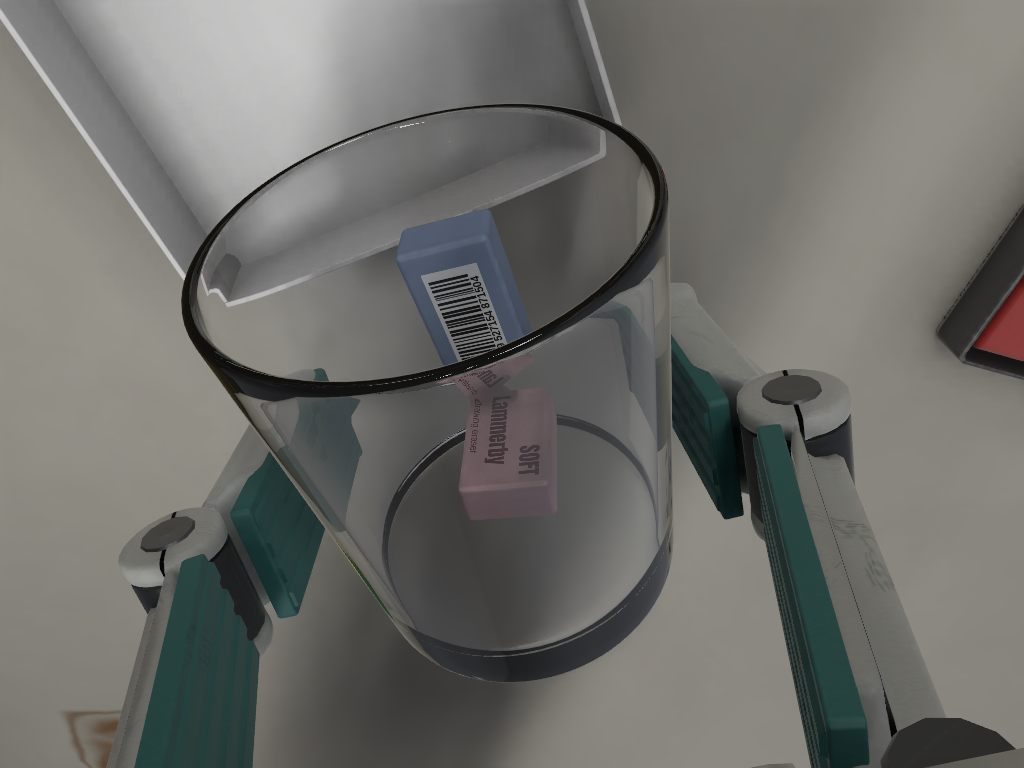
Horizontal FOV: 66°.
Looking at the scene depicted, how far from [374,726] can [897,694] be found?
0.318 metres

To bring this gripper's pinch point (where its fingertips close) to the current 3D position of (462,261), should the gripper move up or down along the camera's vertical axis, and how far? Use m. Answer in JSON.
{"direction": "up", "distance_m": 0.030}

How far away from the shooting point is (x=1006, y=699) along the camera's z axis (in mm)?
387

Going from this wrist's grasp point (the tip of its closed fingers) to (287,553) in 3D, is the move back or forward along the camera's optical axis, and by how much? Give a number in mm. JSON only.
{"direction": "back", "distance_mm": 30}

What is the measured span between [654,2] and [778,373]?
117 millimetres

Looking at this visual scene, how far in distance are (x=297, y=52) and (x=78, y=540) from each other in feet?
0.622

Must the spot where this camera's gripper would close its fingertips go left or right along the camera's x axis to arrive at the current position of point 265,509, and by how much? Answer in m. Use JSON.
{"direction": "left", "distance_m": 0.037}

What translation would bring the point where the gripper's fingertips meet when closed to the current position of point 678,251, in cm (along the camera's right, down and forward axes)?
(5.5, -4.5, 6.5)

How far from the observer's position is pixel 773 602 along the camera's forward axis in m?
0.331

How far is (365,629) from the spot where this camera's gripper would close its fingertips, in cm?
18.2

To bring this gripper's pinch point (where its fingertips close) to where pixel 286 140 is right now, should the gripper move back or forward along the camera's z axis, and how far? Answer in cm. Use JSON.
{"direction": "forward", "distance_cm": 3.6}

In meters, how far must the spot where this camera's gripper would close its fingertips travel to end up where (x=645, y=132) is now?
0.096

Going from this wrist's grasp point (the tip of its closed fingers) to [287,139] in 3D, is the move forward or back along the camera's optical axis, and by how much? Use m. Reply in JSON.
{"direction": "forward", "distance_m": 0.036}

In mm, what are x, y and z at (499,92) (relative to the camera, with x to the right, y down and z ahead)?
(-3, -76, 206)

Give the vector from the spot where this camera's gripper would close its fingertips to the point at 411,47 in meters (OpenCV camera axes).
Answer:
(-0.020, -0.089, 0.026)

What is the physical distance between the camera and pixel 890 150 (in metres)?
0.225

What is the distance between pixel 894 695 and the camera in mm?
79

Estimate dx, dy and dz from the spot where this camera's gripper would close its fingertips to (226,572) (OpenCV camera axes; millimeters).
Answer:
(-41, 26, -43)

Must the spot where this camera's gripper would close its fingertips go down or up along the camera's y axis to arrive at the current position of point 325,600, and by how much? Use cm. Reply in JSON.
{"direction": "down", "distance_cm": 7.9}

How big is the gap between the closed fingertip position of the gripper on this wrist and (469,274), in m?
0.030
